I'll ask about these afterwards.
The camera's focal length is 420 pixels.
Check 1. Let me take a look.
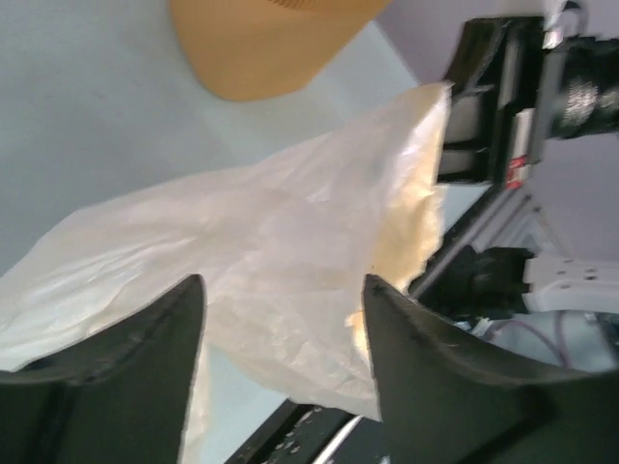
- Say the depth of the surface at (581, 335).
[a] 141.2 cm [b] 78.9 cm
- [b] 78.9 cm
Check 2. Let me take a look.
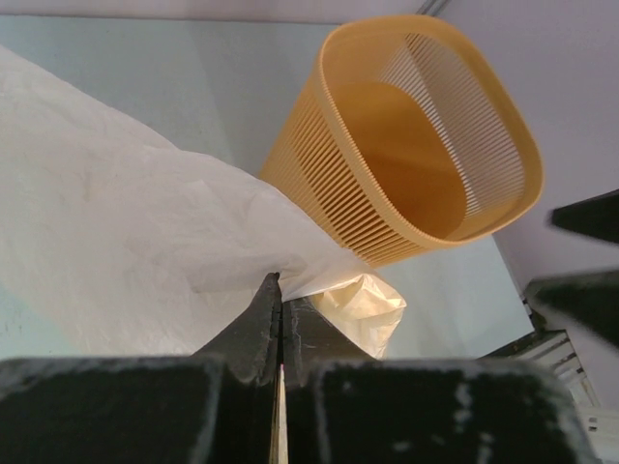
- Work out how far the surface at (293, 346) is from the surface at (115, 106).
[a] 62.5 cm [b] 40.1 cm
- [a] 62.5 cm
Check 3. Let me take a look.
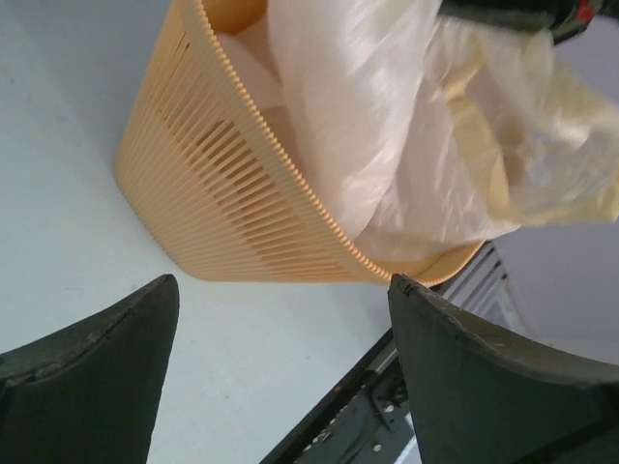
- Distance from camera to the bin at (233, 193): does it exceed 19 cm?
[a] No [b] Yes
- [b] Yes
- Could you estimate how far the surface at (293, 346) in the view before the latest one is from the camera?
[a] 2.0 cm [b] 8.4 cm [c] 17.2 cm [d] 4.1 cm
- [b] 8.4 cm
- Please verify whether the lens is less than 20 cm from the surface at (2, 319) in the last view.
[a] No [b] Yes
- [a] No
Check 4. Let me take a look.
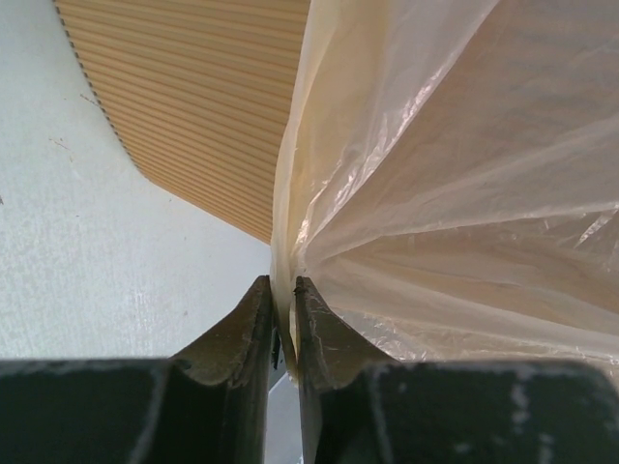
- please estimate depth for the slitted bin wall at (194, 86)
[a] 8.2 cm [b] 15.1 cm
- [b] 15.1 cm
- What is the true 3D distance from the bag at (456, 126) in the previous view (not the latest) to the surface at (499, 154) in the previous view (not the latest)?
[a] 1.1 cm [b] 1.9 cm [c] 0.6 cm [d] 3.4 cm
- [d] 3.4 cm
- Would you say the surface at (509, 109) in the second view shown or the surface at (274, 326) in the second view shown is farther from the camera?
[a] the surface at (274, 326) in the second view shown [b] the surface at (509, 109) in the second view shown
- [b] the surface at (509, 109) in the second view shown
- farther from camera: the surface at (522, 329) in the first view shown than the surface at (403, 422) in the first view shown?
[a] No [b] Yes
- [b] Yes
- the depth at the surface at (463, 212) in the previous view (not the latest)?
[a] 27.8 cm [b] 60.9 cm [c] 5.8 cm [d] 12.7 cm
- [a] 27.8 cm
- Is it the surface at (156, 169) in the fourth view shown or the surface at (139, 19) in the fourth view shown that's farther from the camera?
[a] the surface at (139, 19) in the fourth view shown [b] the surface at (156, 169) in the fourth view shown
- [b] the surface at (156, 169) in the fourth view shown
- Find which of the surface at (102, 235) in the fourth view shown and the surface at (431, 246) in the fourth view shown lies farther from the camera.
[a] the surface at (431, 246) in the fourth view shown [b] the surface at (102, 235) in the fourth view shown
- [b] the surface at (102, 235) in the fourth view shown
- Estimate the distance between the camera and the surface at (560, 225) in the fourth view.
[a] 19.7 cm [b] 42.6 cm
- [a] 19.7 cm
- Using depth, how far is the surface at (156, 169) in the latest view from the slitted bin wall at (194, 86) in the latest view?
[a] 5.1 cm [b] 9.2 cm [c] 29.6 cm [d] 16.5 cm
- [b] 9.2 cm
